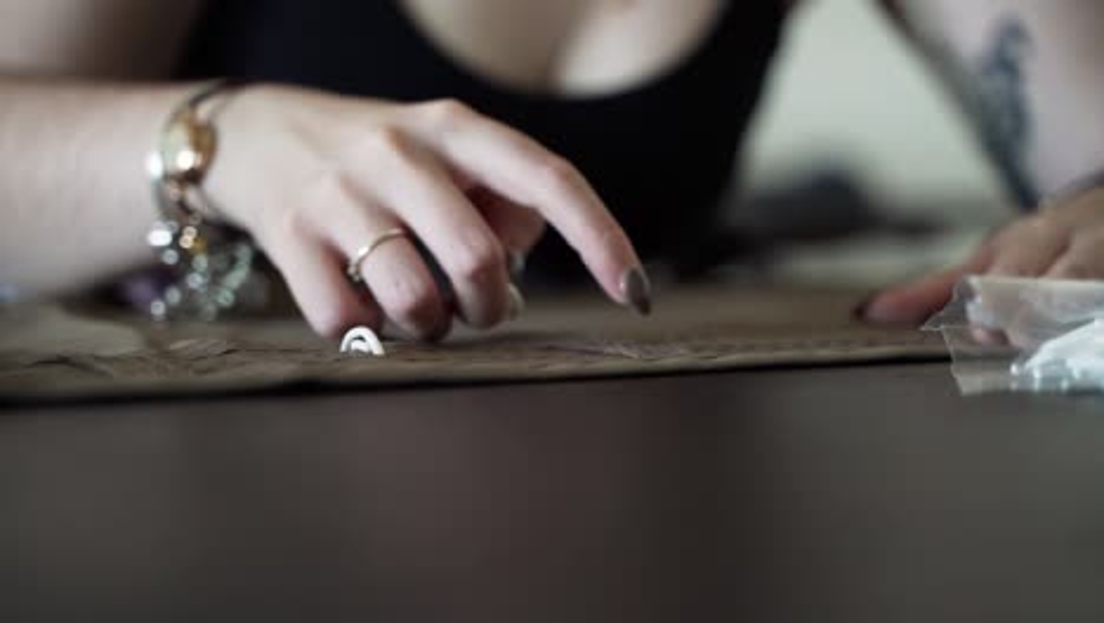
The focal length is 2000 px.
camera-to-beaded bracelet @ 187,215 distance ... 674 mm
